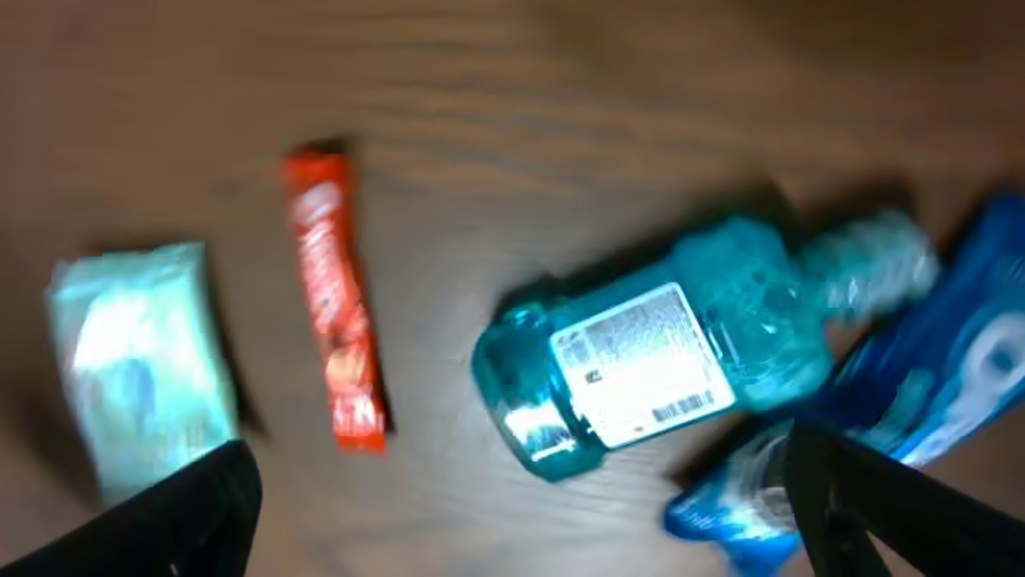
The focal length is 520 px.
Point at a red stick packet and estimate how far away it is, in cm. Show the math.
Pixel: (337, 297)
Endpoints: (315, 143), (360, 449)
Size in the image = √((360 − 315)² + (449 − 143)²) = 309 px
True size ≈ 15.5 cm
Distance from the camera = focal length × true size / size in the image = 520 × 15.5 / 309 = 26.1 cm
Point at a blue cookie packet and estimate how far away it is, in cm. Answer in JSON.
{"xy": [945, 361], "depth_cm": 18.8}
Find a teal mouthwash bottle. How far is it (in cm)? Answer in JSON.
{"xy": [657, 361], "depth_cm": 19.9}
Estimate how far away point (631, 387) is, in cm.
20.2
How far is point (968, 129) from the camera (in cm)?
19.4
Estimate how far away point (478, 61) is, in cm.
22.0
